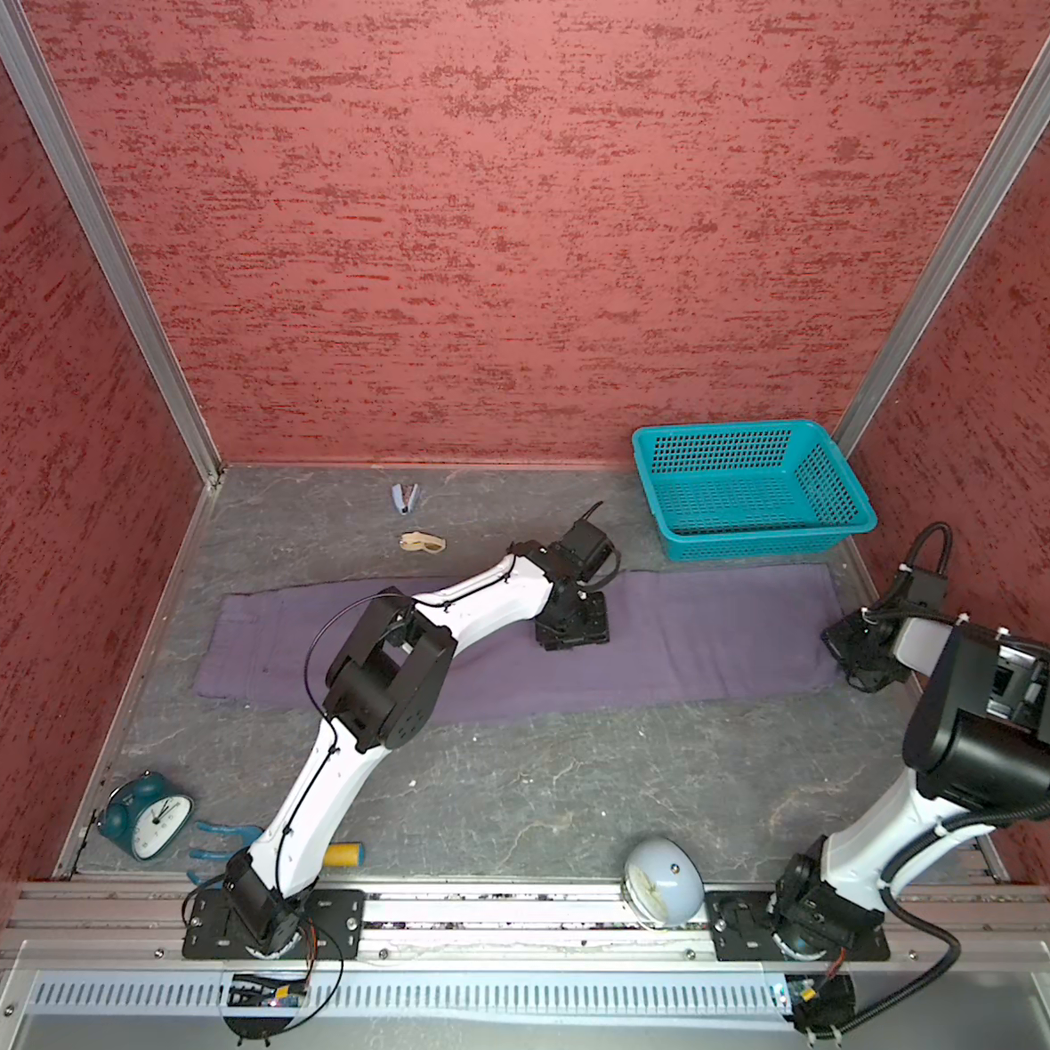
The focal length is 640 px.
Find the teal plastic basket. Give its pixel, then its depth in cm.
(750, 486), 121.4 cm
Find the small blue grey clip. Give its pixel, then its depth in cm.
(402, 495), 117.1 cm
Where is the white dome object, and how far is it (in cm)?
(660, 876), 71.6 cm
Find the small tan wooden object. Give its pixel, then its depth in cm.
(415, 540), 110.4 cm
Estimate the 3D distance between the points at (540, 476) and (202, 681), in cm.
67.7
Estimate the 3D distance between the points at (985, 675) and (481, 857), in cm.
58.2
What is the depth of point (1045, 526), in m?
0.788
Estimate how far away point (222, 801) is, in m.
0.850
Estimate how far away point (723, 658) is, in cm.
98.5
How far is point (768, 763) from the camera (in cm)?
89.3
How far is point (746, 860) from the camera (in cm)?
81.0
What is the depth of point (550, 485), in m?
1.224
